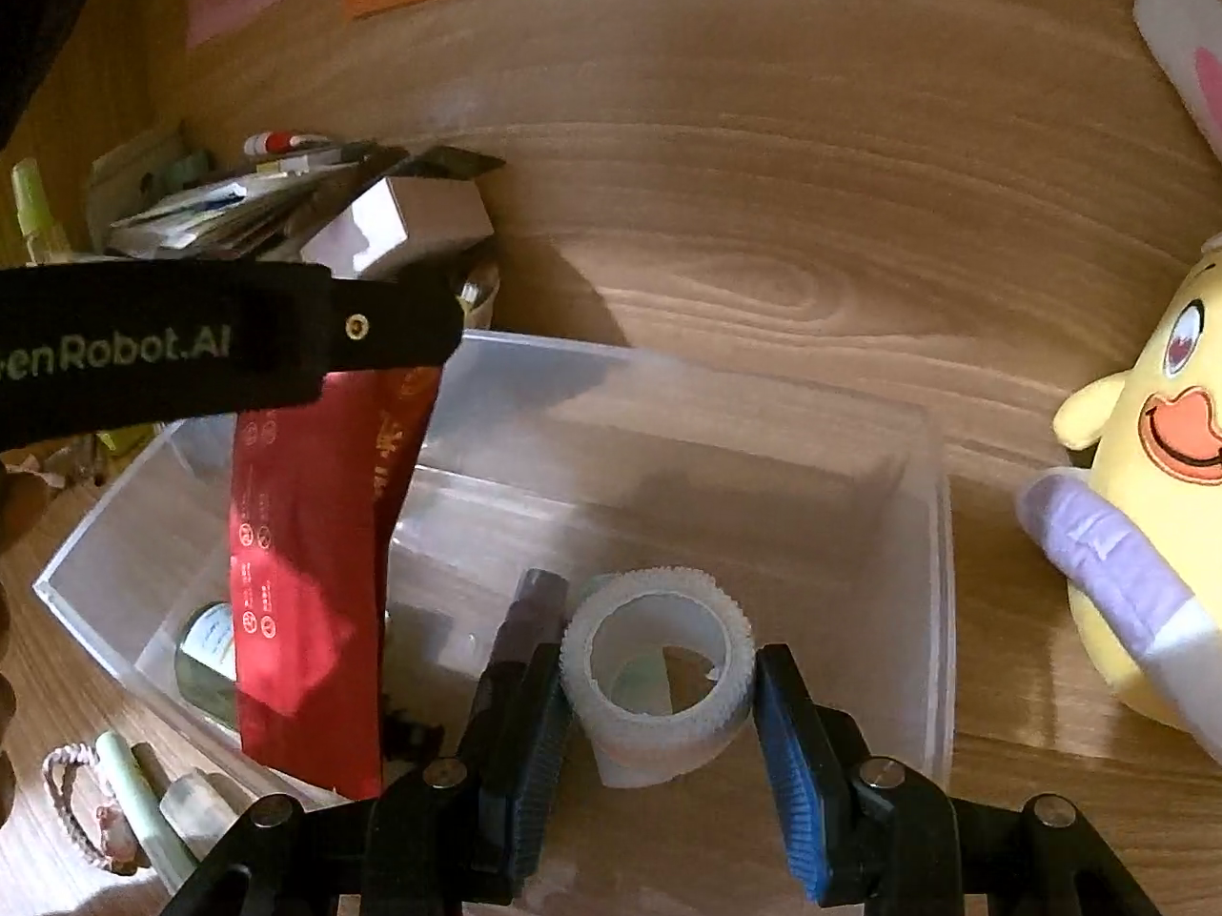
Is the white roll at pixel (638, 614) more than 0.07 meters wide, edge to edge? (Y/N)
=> N
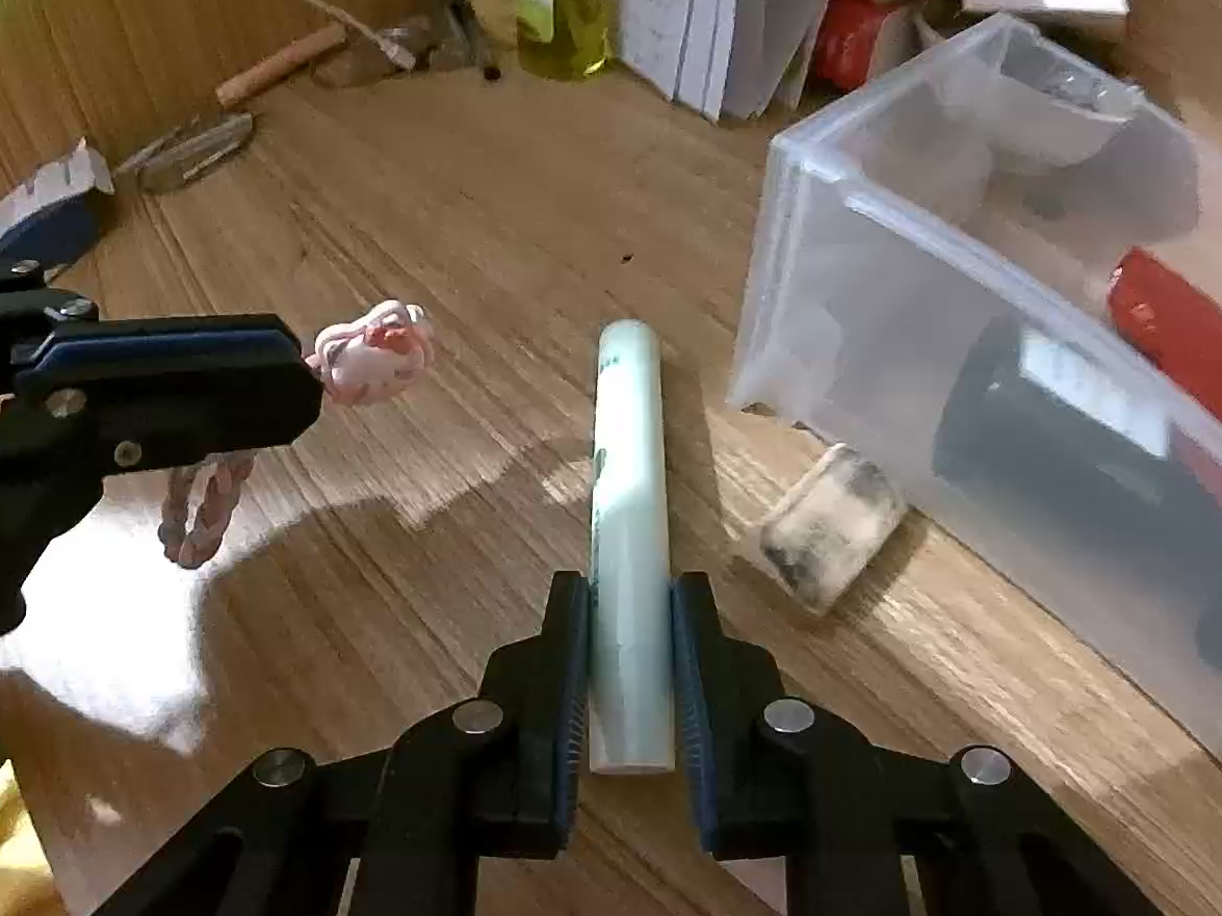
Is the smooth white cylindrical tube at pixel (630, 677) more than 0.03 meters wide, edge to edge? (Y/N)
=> N
